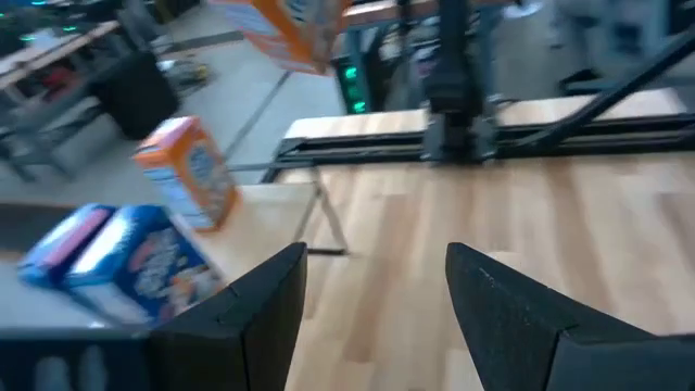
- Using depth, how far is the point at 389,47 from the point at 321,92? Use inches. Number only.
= 32.6
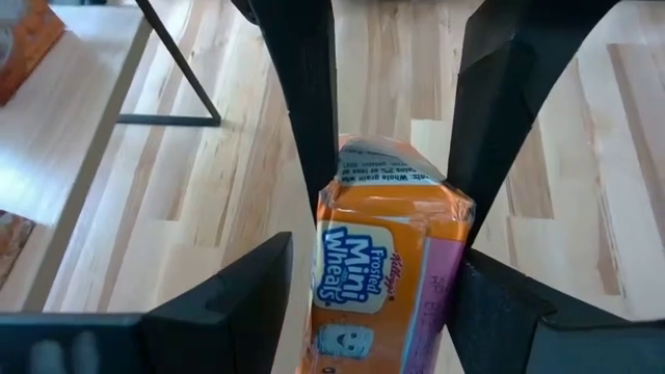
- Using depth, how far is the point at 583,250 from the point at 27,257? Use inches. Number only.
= 15.7
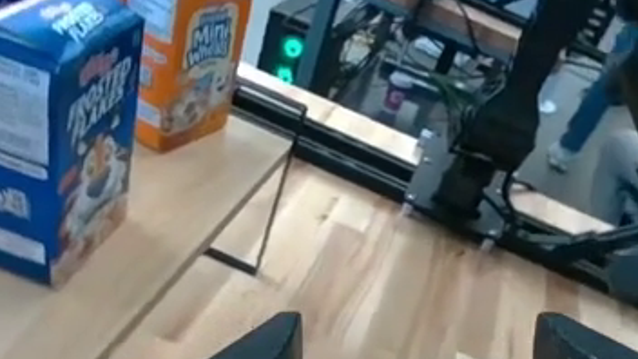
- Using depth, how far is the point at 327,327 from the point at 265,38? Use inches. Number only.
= 76.6
